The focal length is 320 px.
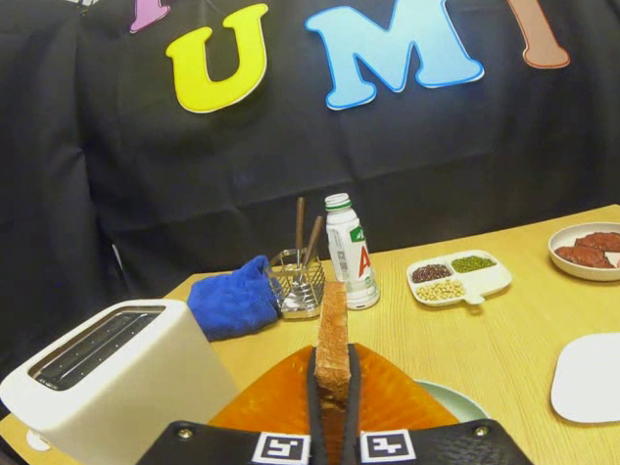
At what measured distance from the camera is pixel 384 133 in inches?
25.09

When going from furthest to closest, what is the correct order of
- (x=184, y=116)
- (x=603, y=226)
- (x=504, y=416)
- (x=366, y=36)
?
(x=184, y=116) → (x=366, y=36) → (x=603, y=226) → (x=504, y=416)

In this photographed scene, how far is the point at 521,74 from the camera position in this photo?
0.503 meters

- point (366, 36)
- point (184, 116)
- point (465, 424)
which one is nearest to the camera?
point (465, 424)

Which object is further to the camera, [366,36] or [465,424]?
[366,36]

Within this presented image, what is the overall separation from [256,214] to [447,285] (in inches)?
19.17

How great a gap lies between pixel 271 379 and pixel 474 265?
50.6 cm

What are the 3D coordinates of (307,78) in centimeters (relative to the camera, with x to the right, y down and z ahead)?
(-1.3, -39.3, 64.2)

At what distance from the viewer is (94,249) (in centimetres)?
91.3

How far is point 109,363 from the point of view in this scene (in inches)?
6.95

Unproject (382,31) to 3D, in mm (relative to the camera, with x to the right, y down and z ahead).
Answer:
(148, -502, 555)

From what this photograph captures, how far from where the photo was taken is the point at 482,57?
1.683ft

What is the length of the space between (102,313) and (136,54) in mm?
884

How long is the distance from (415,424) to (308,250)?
48.3cm

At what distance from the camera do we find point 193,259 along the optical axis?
2.867 feet

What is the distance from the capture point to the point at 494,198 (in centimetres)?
62.1

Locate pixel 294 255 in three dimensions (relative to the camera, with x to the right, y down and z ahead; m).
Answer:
(-0.028, 0.048, 0.574)

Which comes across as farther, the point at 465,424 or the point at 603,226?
the point at 603,226

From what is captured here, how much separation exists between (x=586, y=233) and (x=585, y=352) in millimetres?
346

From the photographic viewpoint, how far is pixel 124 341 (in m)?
0.214

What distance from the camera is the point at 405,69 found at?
57.2cm

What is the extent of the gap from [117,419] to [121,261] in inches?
37.83

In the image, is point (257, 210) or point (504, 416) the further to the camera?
point (257, 210)
